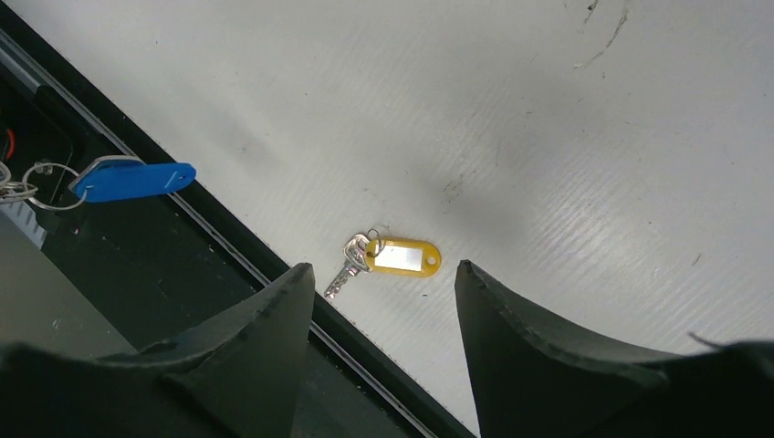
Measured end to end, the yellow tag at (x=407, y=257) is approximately 48mm.
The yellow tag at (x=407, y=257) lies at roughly 247mm from the camera.
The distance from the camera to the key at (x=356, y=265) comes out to 259mm.
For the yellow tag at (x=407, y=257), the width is 23mm.
